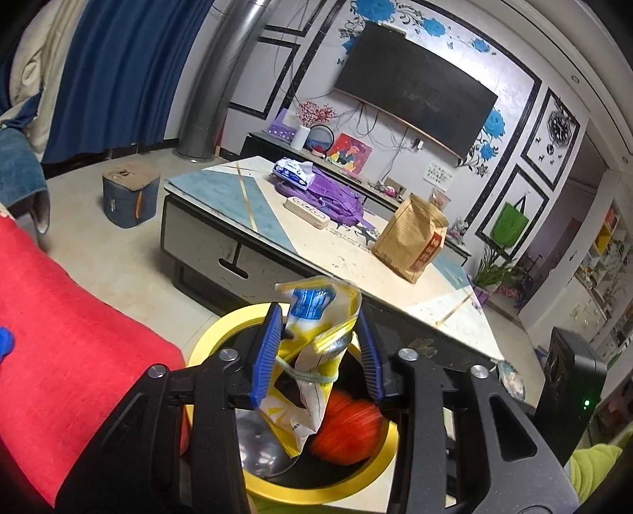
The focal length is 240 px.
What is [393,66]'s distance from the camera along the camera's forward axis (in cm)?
144.1

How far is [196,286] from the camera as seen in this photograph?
2.720ft

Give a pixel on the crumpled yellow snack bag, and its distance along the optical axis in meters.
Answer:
[317, 336], 0.108 meters

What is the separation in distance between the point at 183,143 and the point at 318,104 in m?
1.255

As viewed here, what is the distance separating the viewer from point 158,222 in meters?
1.082

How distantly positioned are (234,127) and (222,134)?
0.528 feet

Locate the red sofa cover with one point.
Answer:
(59, 316)

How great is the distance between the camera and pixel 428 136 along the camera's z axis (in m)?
1.612

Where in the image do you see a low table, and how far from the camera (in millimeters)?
(356, 253), 760 millimeters

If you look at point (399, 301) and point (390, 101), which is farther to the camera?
point (390, 101)

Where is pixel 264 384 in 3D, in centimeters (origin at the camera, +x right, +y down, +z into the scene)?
(-1.8, 4.5, 7.3)

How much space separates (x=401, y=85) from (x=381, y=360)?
2.055 m

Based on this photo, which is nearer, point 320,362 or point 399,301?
point 320,362

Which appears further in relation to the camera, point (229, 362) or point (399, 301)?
point (399, 301)

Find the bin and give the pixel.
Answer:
(344, 423)

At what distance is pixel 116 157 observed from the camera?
1353mm

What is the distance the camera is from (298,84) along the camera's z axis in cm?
176.4

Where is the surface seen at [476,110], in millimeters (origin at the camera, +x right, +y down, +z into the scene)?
(1286, -1131, 1390)

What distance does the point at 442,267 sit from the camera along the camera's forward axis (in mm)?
1035

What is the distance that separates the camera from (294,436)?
108 millimetres

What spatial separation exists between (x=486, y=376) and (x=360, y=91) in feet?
6.740

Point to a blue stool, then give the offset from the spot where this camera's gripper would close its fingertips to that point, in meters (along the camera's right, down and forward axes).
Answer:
[129,198], offset (-0.861, -0.279, 0.725)
